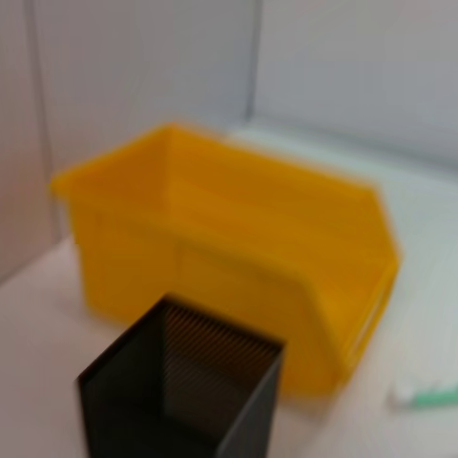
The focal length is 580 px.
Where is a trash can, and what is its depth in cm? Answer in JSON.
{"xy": [229, 229], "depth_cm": 49.7}
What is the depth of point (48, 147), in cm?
46.2
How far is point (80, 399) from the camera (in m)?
0.257
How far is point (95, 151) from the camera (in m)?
0.519
